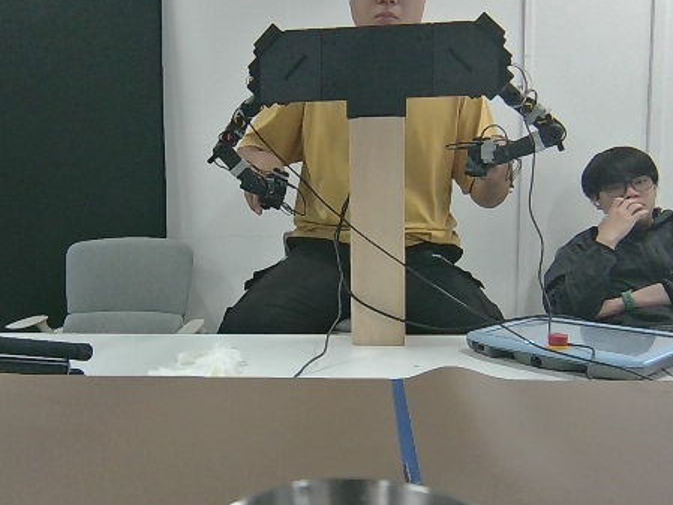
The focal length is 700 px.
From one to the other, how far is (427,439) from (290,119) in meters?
1.284

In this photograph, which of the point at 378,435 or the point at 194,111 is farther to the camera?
the point at 194,111

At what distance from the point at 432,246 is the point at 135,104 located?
124.4 centimetres

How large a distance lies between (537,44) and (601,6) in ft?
0.789

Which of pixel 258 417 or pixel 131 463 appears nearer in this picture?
pixel 131 463

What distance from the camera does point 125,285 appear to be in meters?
2.247

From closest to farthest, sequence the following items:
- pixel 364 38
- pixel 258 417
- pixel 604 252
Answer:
1. pixel 258 417
2. pixel 364 38
3. pixel 604 252

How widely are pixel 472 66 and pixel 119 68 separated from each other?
1.528 meters

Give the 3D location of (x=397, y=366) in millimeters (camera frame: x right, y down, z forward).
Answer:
(95, 177, 1084)

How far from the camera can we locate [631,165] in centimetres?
216.1

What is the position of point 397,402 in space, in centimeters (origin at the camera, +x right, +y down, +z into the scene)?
(4.9, 12.0, 55.6)

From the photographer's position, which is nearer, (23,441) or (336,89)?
(23,441)

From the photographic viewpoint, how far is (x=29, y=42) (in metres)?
2.307

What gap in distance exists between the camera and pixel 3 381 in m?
0.618

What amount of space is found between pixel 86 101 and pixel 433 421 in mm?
2134

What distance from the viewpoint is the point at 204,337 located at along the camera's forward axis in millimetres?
1290

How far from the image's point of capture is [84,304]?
225.0 cm

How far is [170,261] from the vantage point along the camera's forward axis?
7.353 ft

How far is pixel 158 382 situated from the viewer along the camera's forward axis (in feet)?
2.012

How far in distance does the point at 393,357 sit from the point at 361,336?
103mm

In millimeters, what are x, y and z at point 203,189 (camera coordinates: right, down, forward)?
(-473, -223, 2458)

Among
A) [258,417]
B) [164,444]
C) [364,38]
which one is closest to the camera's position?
[164,444]

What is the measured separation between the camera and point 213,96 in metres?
2.435
